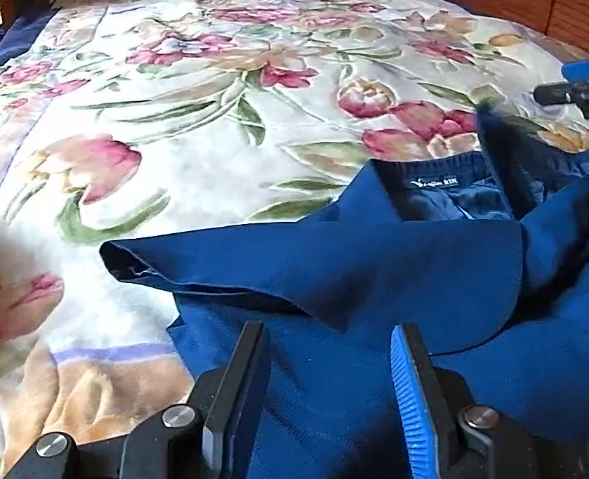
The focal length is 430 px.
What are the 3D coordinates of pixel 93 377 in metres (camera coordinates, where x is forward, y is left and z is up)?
(0.220, 0.116, -0.078)

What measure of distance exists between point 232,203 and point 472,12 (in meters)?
1.242

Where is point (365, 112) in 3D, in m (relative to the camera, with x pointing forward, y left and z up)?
(0.527, -0.088, 0.160)

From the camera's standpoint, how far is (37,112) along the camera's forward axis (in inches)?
20.81

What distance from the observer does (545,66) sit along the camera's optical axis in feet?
2.318

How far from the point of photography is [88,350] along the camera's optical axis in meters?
0.242

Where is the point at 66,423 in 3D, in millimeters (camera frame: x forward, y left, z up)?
(185, 118, -93)

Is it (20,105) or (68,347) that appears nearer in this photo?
(68,347)

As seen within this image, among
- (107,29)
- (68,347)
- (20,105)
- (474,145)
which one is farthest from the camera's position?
(107,29)

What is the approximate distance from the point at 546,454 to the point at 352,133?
1.466 feet

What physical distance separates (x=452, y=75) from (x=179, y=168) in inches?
19.99

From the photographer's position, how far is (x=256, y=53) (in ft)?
2.277

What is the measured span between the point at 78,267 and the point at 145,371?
11.9 cm

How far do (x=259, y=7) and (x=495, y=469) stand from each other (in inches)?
44.93

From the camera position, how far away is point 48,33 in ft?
2.778

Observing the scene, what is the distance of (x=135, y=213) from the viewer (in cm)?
35.6

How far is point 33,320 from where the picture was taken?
259 millimetres

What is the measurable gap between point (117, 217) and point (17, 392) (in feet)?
0.597

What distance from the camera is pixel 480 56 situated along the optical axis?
77.3 centimetres

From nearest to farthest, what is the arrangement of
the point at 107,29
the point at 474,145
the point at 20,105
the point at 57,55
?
the point at 474,145 < the point at 20,105 < the point at 57,55 < the point at 107,29

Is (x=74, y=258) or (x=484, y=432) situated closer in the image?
(x=484, y=432)

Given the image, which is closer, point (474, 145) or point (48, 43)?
point (474, 145)

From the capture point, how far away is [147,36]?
2.556ft
